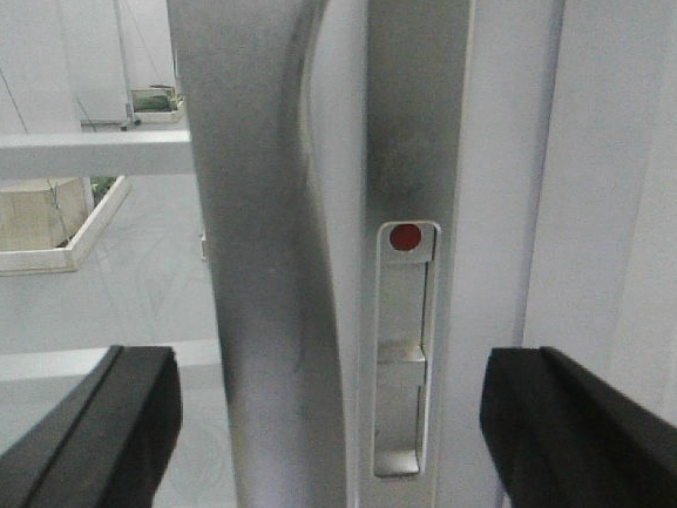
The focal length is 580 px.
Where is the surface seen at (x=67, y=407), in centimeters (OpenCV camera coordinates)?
(-4.0, 2.2, 8.6)

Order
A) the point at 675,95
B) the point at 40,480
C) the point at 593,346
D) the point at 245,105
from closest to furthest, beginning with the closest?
the point at 40,480 → the point at 245,105 → the point at 675,95 → the point at 593,346

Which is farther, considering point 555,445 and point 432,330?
point 432,330

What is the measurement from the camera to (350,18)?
0.588 ft

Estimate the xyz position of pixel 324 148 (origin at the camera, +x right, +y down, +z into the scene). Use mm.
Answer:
(-5, -35, 189)

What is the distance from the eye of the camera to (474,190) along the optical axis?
0.687 feet

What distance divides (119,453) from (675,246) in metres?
0.203

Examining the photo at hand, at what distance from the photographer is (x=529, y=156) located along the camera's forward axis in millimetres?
213

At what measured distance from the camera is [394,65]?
18.3cm

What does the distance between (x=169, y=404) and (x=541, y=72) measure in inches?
6.59

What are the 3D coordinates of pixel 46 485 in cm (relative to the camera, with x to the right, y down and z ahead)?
(-3.5, 2.7, 7.0)

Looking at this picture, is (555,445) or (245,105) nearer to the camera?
(555,445)

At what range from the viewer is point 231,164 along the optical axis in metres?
0.110

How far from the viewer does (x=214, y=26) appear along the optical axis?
0.323ft

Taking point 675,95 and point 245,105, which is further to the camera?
point 675,95

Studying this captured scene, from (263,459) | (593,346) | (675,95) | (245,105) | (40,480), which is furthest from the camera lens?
(593,346)

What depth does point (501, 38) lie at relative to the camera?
19.3 centimetres

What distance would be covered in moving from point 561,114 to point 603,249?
0.176ft

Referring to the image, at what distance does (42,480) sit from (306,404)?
70 mm

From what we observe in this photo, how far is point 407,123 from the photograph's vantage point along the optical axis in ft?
0.619

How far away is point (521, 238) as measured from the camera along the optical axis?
0.225 metres

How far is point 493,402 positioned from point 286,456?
0.063 metres

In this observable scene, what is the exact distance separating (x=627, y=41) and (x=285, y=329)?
0.151 m
